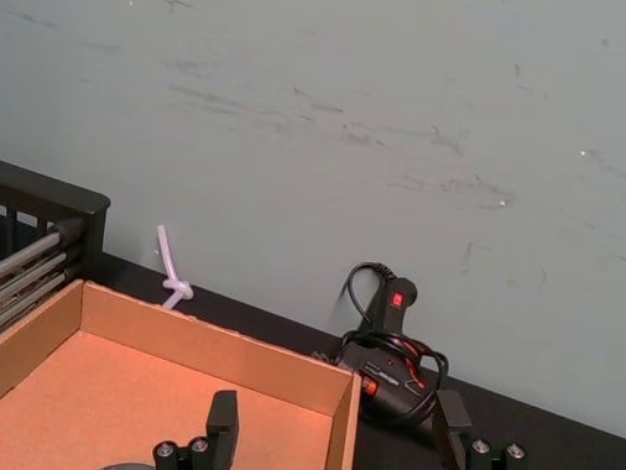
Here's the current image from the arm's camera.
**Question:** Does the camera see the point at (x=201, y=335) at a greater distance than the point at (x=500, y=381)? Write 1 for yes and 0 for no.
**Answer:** 0

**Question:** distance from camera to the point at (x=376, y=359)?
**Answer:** 33.1 cm

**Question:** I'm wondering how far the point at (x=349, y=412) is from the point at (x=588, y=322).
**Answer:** 22.9 cm

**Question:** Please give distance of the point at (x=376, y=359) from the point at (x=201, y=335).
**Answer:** 12.0 cm

